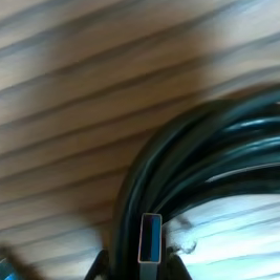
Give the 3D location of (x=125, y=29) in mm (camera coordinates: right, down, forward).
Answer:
(-3, -26, 81)

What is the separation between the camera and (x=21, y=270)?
10.4cm

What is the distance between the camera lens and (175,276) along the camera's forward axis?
0.076 metres

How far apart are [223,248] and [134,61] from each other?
0.197 feet

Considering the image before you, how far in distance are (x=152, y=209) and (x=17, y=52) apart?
0.051 metres

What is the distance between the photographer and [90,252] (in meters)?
0.101

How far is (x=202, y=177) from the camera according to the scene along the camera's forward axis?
0.284 feet

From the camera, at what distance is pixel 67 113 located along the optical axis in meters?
0.088

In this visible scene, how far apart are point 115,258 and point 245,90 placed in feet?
0.176

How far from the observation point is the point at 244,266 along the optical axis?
102 millimetres

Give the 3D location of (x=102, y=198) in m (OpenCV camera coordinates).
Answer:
(-0.011, 0.017, 0.095)

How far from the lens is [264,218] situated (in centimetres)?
9.7

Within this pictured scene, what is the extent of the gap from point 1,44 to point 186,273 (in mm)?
70

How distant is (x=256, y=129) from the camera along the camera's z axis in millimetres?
85
